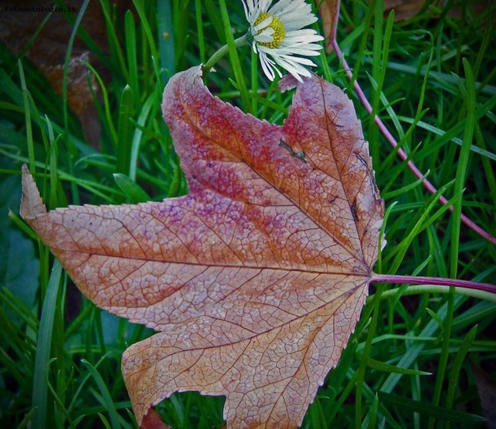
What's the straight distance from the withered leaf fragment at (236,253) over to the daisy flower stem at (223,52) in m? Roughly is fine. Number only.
0.06
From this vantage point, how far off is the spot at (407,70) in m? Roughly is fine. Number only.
0.23
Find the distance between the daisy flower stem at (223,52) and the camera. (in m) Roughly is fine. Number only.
0.19
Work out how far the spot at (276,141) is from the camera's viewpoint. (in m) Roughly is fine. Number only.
0.18
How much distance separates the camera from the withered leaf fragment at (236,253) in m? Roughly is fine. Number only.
0.18
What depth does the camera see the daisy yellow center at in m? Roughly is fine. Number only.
0.19
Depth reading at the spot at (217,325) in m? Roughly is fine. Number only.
0.17
